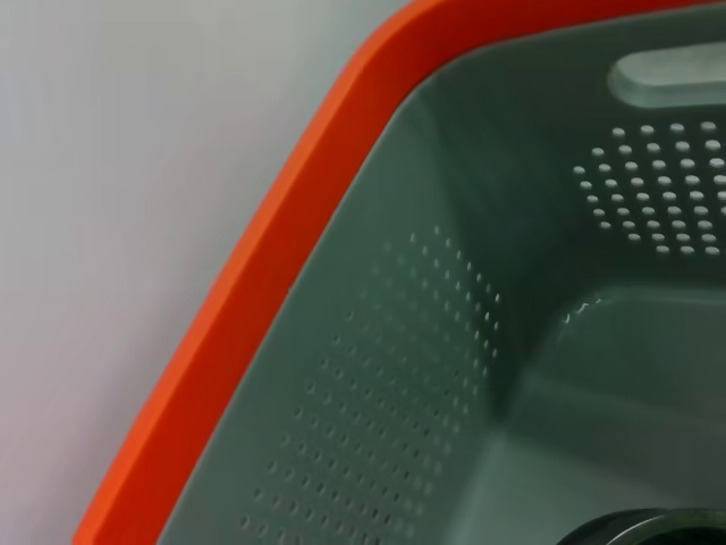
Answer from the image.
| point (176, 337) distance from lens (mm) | 240 |
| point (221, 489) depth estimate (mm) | 222 |
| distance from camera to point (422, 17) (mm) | 233 |
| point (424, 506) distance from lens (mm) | 318 |
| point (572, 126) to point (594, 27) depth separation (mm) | 40 |
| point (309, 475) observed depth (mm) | 256 |
